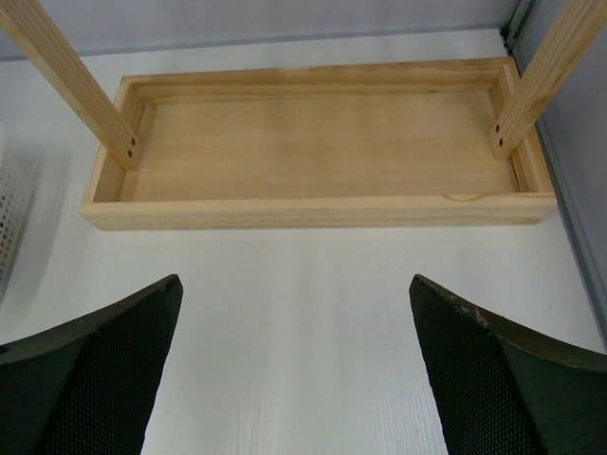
In this image, the wooden rack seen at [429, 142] sits on the gripper's right.
Projected onto the approach axis, the distance from the fingertips to the wooden rack comes to 34.6 centimetres.
